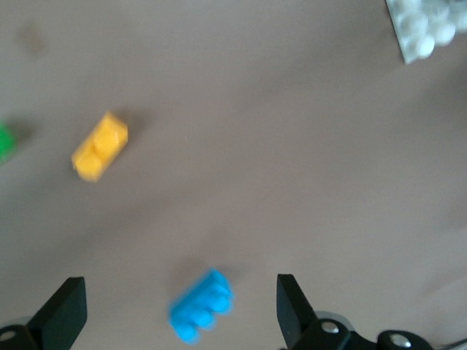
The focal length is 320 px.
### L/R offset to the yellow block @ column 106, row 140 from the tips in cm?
9.3 centimeters to the left, approximately.

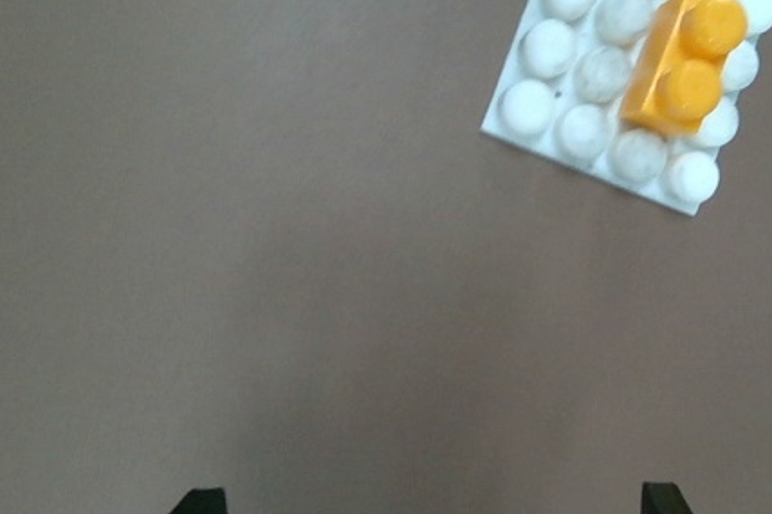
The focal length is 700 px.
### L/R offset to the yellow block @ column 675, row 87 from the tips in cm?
9.9 centimeters to the right, approximately.

